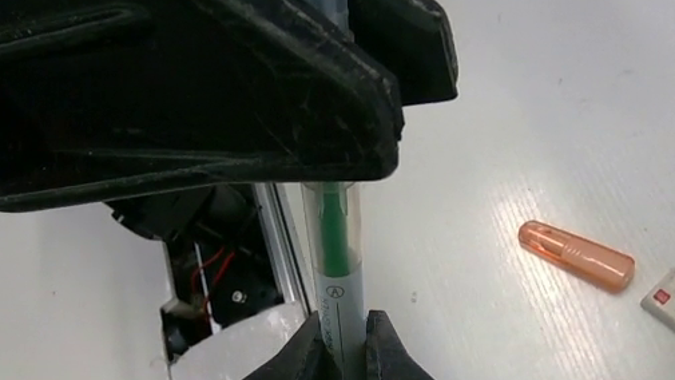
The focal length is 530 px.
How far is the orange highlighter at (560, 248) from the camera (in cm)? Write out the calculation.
Physical size ≈ 8.6 cm
Edge pixels: (518, 230), (631, 279)
Apparent size = √((631 − 518)² + (279 − 230)²) = 123 px
Distance = focal length × physical size ÷ apparent size = 530 × 8.6 ÷ 123 = 37.1 cm
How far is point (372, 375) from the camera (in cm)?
9.6
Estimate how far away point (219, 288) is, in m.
0.491
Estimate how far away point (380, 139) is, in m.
0.071
